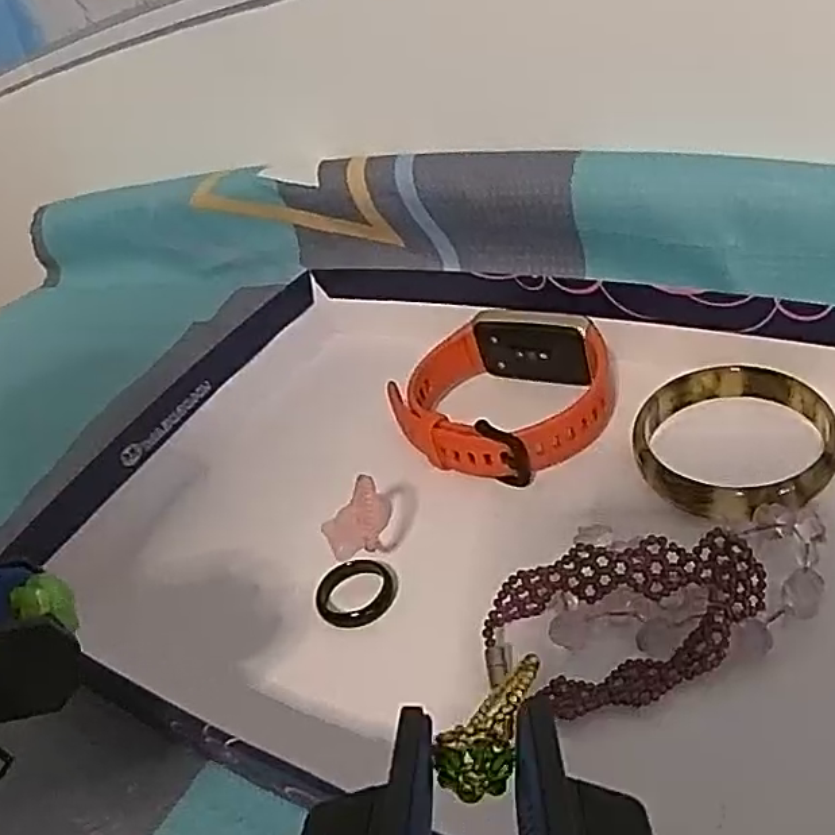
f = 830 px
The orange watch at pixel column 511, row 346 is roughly 6.8 centimetres across.
